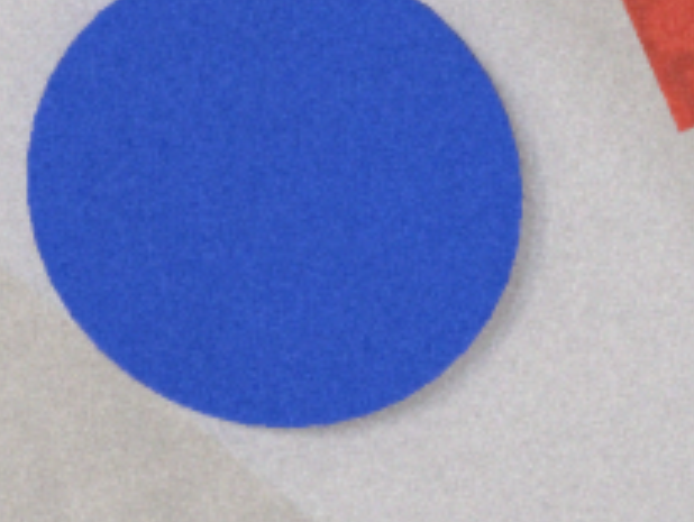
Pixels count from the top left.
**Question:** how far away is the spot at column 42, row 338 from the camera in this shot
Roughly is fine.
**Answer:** ~109 cm

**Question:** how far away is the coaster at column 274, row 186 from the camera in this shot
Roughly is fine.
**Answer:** ~32 cm

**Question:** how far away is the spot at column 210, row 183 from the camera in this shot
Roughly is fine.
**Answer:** ~33 cm

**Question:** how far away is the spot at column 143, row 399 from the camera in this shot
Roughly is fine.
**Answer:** ~109 cm

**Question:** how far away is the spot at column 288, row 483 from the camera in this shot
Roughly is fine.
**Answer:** ~35 cm

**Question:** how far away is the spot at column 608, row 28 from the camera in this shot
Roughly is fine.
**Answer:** ~31 cm

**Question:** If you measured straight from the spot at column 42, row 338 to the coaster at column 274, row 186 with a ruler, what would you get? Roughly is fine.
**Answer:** ~79 cm

